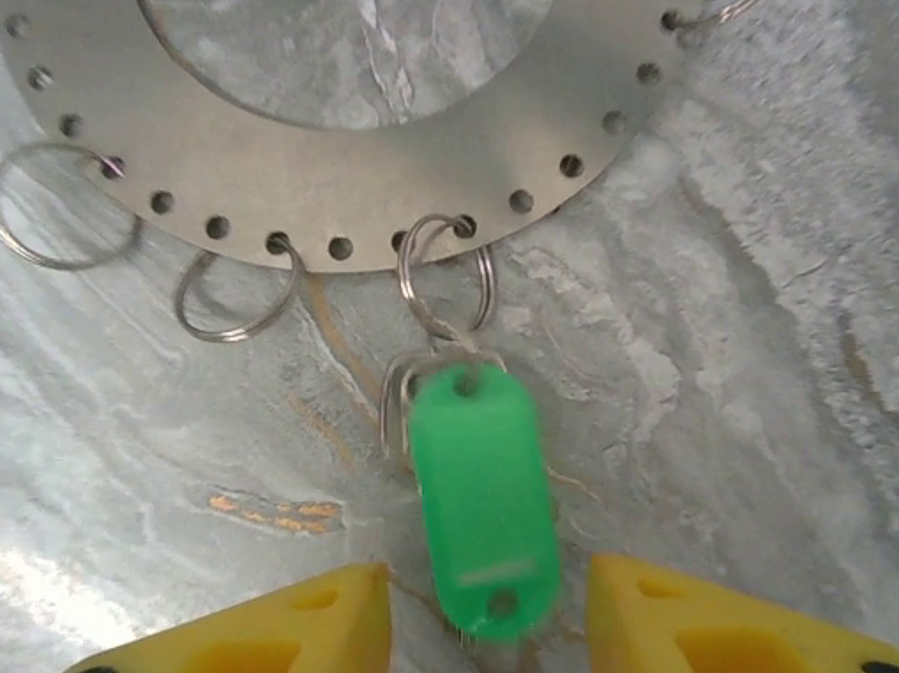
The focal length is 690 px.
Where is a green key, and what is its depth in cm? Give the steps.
Location: (472, 419)
Edges: (463, 363), (507, 637)
Apparent size = √((507 − 463)² + (637 − 363)²) = 278 px
Physical size ≈ 4.7 cm
Distance from the camera = focal length × physical size / apparent size = 690 × 4.7 / 278 = 11.7 cm
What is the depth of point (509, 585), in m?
0.113
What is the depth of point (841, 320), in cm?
13.4
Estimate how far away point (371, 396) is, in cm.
12.7
